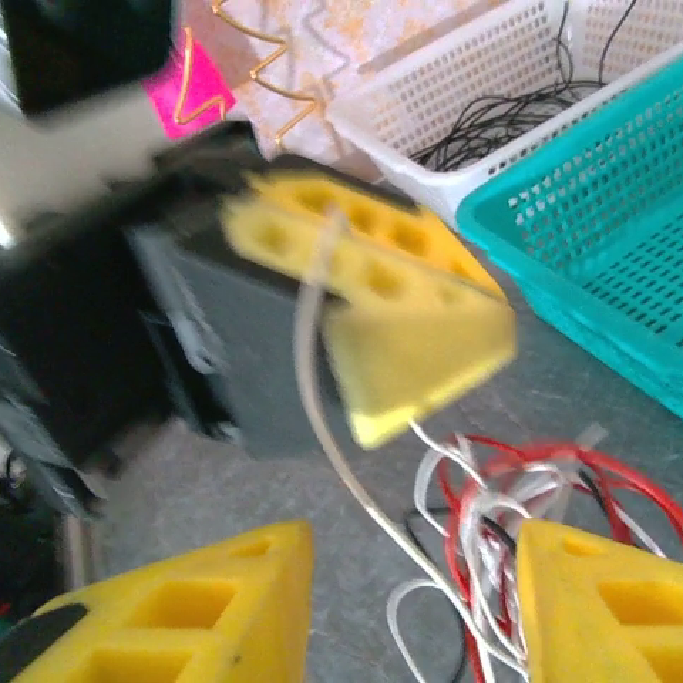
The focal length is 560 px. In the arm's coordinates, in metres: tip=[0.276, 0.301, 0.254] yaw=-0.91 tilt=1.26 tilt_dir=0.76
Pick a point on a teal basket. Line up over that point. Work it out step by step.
Teal basket: pixel (682, 234)
Where the gripper would land: below the picture
Gap right in the picture ≈ 0.159 m
Gap up in the picture ≈ 0.337 m
Picture right, in the arm's axes = (cos(yaw), sin(yaw)) = (cos(-0.91), sin(-0.91)) = (0.614, -0.790)
Picture up, in the arm's axes = (-sin(yaw), cos(yaw)) = (0.790, 0.614)
Move = gap right × picture right + gap up × picture up = 0.159 × (0.614, -0.790) + 0.337 × (0.790, 0.614) = (0.364, 0.081) m
Target = tip + move = (0.276, 0.301) + (0.364, 0.081) = (0.640, 0.382) m
Length of the move = √(0.364² + 0.081²) = 0.373 m
Lined up before moving (within 0.02 m)? 0.373 ≥ 0.02, so no
